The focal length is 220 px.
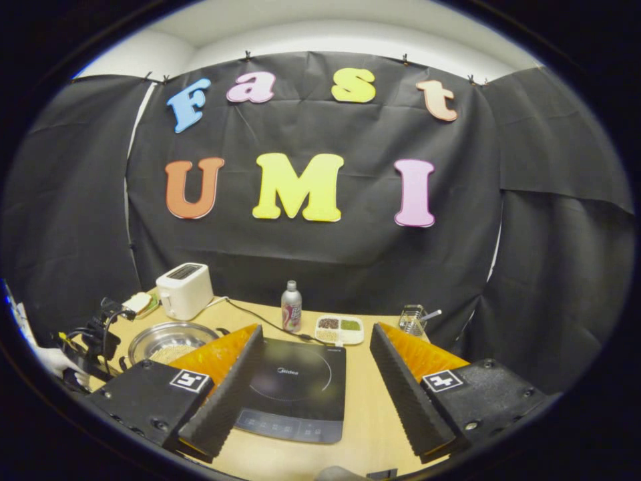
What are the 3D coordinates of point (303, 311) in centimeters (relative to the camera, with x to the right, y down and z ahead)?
(-6.5, 31.1, 79.2)

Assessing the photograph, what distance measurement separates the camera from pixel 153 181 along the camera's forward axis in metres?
0.81

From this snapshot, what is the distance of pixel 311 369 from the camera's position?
429 millimetres

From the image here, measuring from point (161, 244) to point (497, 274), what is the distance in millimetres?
1573

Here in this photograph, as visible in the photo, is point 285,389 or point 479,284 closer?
point 285,389

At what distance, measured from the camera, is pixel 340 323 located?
2.276 ft

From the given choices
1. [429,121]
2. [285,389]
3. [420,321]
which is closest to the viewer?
[285,389]

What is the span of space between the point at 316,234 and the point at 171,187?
73.4cm

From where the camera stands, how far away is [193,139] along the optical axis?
2.591ft

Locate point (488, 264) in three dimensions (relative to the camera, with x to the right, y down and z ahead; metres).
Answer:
(0.765, 0.115, 0.756)

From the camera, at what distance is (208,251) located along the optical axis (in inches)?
33.54

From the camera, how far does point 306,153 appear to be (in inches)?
31.16

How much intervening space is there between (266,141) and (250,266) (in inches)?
23.57

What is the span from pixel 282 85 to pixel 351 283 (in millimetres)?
1070

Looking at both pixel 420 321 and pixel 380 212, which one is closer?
pixel 420 321

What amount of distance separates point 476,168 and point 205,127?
1.25 metres

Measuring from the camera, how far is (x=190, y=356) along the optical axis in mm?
85

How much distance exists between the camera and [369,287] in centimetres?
83.9

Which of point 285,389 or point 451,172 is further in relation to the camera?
point 451,172

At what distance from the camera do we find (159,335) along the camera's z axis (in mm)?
427

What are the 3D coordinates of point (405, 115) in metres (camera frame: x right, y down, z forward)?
(0.369, -0.612, 0.728)

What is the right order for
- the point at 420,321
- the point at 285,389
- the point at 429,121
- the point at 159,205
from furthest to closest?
the point at 159,205 > the point at 429,121 > the point at 420,321 > the point at 285,389

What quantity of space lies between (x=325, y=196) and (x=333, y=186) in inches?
2.11
